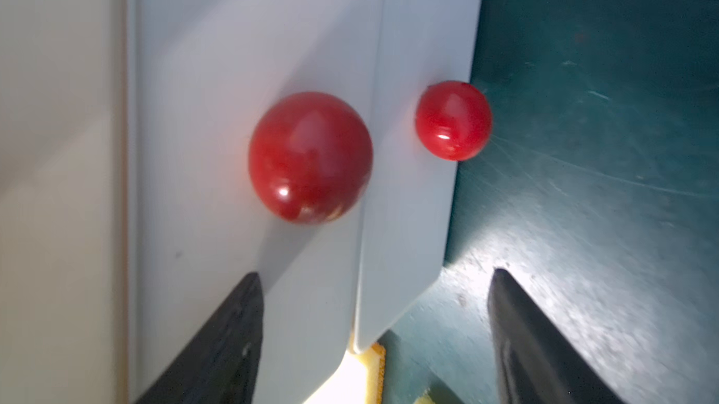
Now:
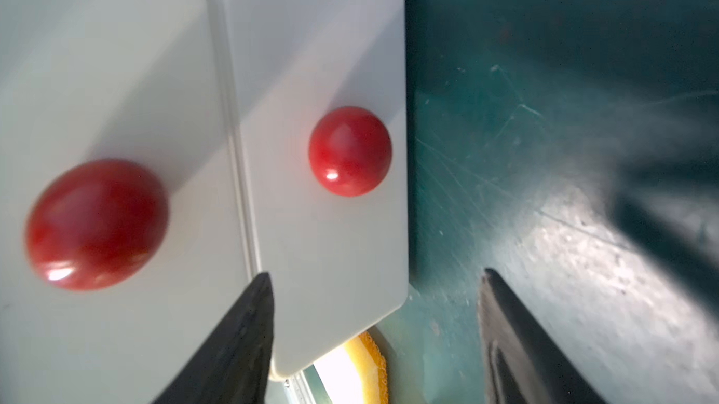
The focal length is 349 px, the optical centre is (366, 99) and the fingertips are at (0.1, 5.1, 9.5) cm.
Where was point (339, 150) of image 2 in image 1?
[453, 117]
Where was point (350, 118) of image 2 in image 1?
[460, 91]
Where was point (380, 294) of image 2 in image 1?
[421, 271]
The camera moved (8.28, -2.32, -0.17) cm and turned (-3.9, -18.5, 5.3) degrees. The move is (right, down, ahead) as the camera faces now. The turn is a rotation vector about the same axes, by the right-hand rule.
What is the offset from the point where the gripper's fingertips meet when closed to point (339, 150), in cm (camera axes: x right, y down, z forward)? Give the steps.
In image 1: (453, 117)
Lens distortion: small
With the camera's turn undone = (453, 117) rotated by (3.9, 18.5, -5.3) degrees = (589, 79)
Parallax in x = 589 - 339 = 250 px
Pixels from centre = 589 - 366 = 223 px
Depth = (focal length × move right - pixels from centre × move ahead) / parallax = (349 × 8.28 - 223 × (-0.17)) / 250 = (2889.72 - (-37.91)) / 250 = 2927.63 / 250 = 11.7 cm
Right of the camera = (x - centre x) × depth / focal length = (339 - 366) × 11.7 / 349 = -0.9 cm
Down from the camera = (y - centre y) × depth / focal length = (150 - 99) × 11.7 / 349 = 1.7 cm
Offset = (right, down, depth) - fingertips = (-0.9, 1.7, 11.7) - (0.1, 5.1, 9.5) = (-1.0, -3.4, 2.2) cm
Between the fingers? no
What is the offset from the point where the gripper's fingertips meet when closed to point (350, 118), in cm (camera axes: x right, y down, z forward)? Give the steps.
In image 1: (460, 91)
Lens distortion: small
With the camera's turn undone = (460, 91) rotated by (3.9, 18.5, -5.3) degrees = (596, 48)
Parallax in x = 596 - 350 = 246 px
Pixels from centre = 596 - 366 = 230 px
Depth = (focal length × move right - pixels from centre × move ahead) / parallax = (349 × 8.28 - 230 × (-0.17)) / 246 = (2889.72 - (-39.1)) / 246 = 2928.82 / 246 = 11.9 cm
Right of the camera = (x - centre x) × depth / focal length = (350 - 366) × 11.9 / 349 = -0.5 cm
Down from the camera = (y - centre y) × depth / focal length = (118 - 99) × 11.9 / 349 = 0.6 cm
Offset = (right, down, depth) - fingertips = (-0.5, 0.6, 11.9) - (0.1, 5.1, 9.5) = (-0.6, -4.5, 2.4) cm
Between the fingers? no
